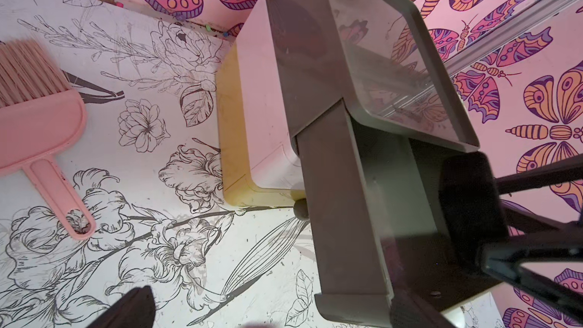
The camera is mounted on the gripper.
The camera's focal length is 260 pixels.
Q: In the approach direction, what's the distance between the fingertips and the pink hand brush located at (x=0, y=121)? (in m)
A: 0.154 meters
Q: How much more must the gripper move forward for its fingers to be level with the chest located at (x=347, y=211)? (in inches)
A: 2.7 inches
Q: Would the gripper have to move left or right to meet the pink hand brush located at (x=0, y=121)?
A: left
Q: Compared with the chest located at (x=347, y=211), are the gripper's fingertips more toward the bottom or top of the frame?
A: bottom
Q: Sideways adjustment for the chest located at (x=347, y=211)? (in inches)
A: right by 1.8 inches
